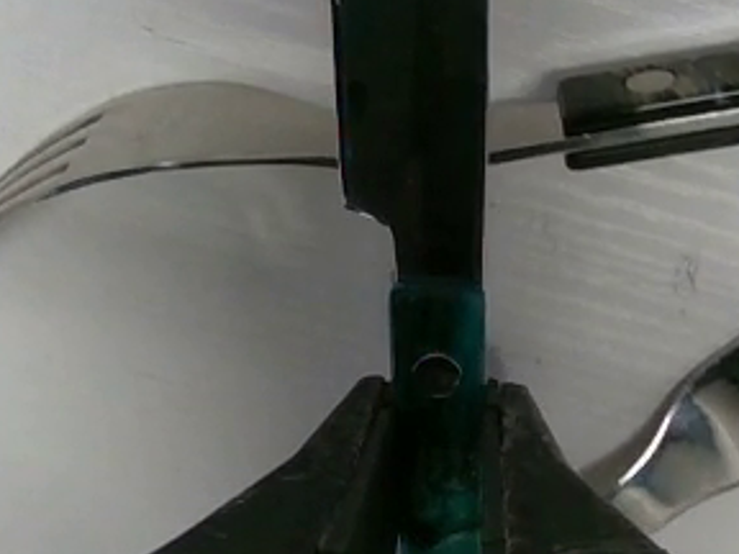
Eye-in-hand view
The distance from the camera to point (219, 547) is 8.6 cm.
The distance from the camera to point (601, 550) is 8.1 cm.
The distance from the camera to point (552, 203) is 14.1 cm.
The distance from the camera to point (363, 342) is 15.5 cm.
The distance from the camera to point (201, 409) is 16.5 cm.
The distance from the camera to point (704, 350) is 14.8 cm.
Judging by eye, point (345, 388) is 15.9 cm from the camera.
The distance separating point (552, 203) and point (219, 547) is roughly 7.5 cm.
